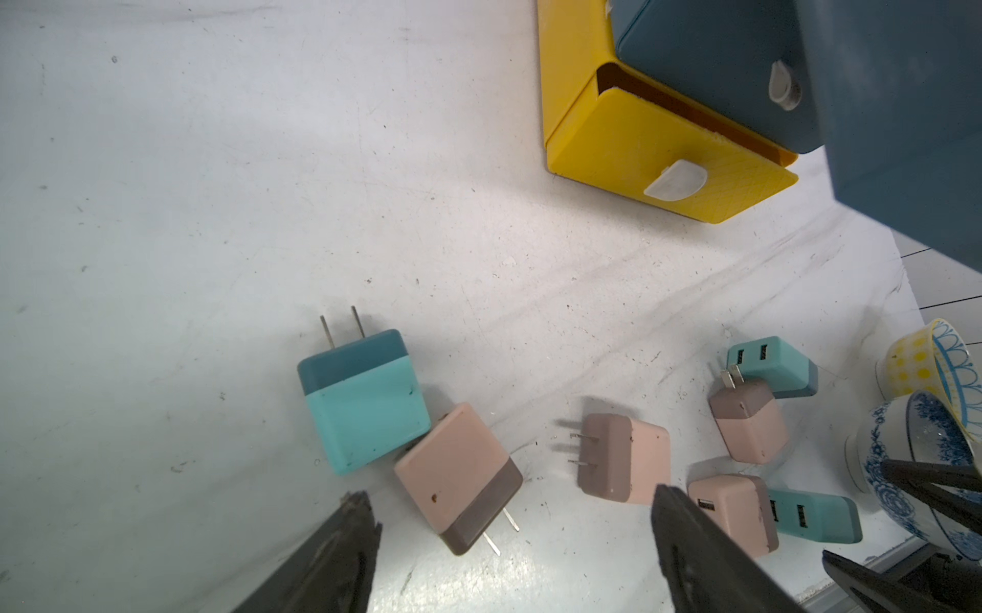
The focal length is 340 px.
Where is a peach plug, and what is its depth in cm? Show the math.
Position in the image: (456, 478)
Edges: (427, 520), (509, 456)
Apparent span = √((509 - 427)² + (520 - 456)²) = 104 px
True span ≈ 4.2 cm
Depth = focal length × true span / apparent span = 340 × 4.2 / 104 = 13.7 cm
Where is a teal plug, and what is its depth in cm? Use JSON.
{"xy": [363, 397], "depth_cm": 13.5}
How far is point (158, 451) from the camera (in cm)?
12.5
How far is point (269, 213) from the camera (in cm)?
16.0
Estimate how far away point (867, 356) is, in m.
0.389
